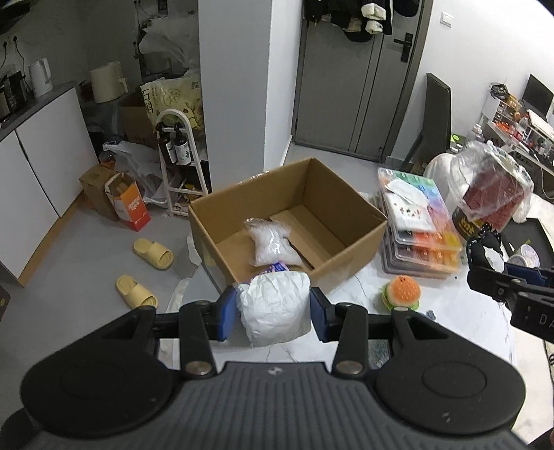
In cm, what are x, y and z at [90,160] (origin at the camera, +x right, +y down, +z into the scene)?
(-120.9, -46.3, 132.6)

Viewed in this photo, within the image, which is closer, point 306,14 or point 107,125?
point 306,14

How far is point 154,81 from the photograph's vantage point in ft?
2.691

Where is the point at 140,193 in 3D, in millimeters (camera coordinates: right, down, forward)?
(-696, -196, 1201)

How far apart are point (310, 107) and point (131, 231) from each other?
1.417m

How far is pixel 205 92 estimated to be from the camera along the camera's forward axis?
80.8 cm

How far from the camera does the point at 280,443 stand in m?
0.037

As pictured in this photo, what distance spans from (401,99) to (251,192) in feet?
5.364

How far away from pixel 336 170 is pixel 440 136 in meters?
0.760

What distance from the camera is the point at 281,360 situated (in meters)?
0.275

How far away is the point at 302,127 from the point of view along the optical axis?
1.808m

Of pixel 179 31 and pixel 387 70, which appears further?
pixel 387 70

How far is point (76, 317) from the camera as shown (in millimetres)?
892

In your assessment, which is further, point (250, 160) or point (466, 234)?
point (250, 160)

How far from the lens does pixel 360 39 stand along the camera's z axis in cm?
115.9

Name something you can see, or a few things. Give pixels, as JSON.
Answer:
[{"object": "open cardboard box", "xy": [207, 225]}, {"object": "clear bag", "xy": [273, 244]}]

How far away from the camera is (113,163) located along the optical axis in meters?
1.293

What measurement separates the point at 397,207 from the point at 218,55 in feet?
2.440
